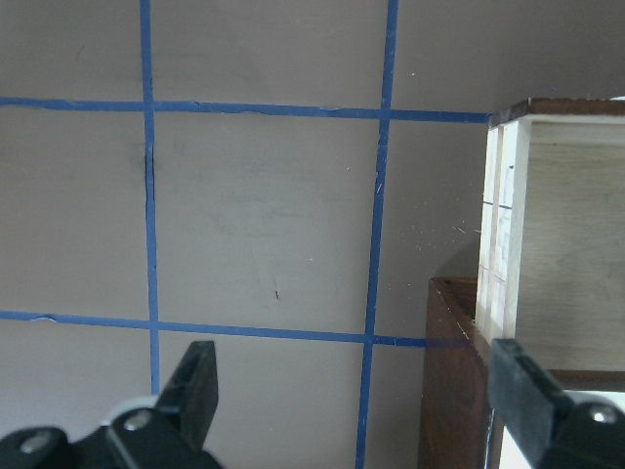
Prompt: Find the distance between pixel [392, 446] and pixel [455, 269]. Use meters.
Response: about 0.22 m

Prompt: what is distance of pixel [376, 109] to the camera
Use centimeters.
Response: about 45 cm

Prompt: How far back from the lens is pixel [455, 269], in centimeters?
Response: about 47 cm

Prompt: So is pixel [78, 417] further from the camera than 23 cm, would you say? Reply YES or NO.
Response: YES

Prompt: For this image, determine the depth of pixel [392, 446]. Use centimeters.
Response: about 51 cm

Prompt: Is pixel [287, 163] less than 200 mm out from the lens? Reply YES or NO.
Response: NO

